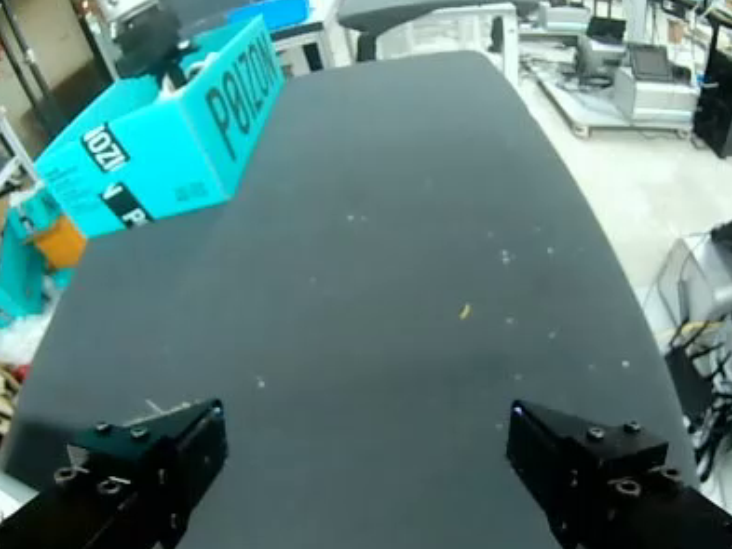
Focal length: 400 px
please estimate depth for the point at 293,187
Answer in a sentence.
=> Its depth is about 0.468 meters.
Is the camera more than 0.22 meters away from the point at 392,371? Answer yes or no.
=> Yes.
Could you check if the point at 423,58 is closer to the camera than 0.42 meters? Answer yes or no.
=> No.
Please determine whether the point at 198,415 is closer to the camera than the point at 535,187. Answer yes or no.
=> Yes.
